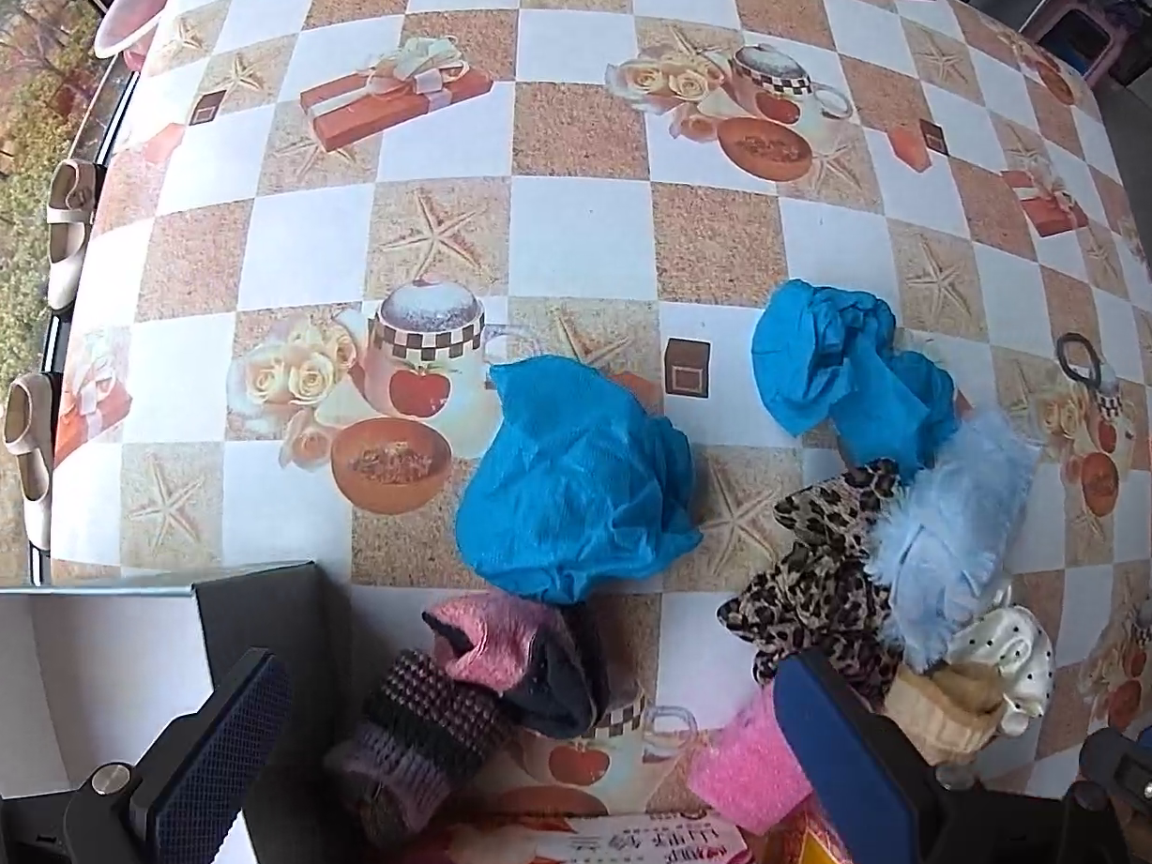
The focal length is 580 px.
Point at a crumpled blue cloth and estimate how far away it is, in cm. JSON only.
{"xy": [575, 487], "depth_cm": 18.0}
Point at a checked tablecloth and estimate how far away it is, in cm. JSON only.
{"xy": [594, 130], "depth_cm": 23.9}
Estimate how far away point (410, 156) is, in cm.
23.9
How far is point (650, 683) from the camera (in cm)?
23.1
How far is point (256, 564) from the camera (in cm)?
23.6
